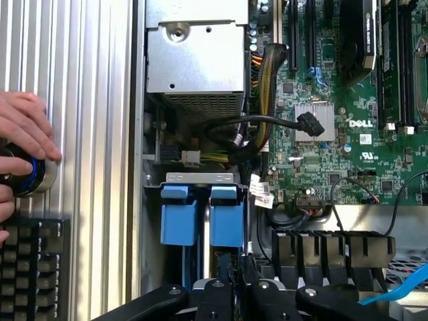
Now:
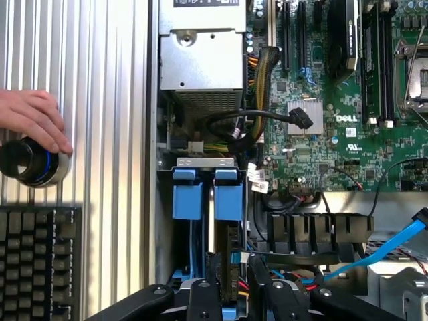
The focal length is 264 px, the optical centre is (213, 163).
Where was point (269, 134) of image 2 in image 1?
[274, 141]
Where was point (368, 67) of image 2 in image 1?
[386, 66]
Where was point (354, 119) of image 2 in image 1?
[369, 124]
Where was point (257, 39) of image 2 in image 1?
[262, 36]
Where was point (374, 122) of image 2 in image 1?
[393, 128]
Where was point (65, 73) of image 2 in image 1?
[55, 74]
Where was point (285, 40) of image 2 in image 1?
[292, 37]
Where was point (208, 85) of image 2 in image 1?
[203, 87]
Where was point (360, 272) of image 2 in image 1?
[381, 305]
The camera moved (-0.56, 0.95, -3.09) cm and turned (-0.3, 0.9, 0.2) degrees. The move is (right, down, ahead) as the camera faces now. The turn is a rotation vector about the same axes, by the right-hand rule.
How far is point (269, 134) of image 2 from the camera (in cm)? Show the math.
Same point in image 1: (274, 141)
Lens distortion: small
With the camera's turn undone = (274, 141) rotated by (0.3, -0.9, -0.2) degrees = (270, 139)
Disparity in y = 139 - 134 = 5 px, too small to triangulate
Depth by eye ≈ 34.1 cm
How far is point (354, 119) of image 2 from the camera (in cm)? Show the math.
Same point in image 1: (369, 124)
Lens distortion: small
With the camera's turn undone = (369, 124) rotated by (0.3, -0.9, -0.2) degrees = (363, 122)
Disparity in x = 363 - 354 = 9 px, too small to triangulate
Depth by eye ≈ 33.7 cm
